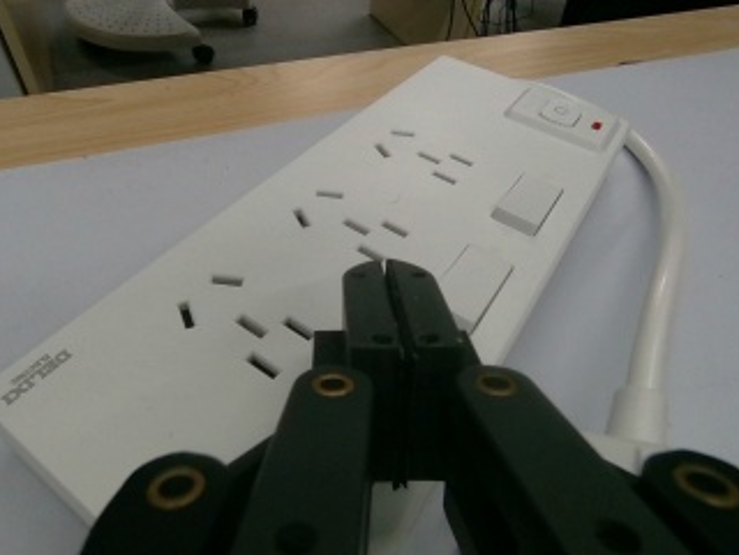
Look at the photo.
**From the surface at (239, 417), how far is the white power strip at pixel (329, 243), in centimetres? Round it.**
5 cm

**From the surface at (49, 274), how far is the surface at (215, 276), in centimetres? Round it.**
7 cm

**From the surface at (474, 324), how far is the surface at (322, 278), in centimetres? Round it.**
4 cm

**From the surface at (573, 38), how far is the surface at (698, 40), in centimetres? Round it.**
10 cm

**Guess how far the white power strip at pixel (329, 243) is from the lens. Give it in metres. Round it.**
0.14 m

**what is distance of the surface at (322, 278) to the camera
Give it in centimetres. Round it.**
13 cm

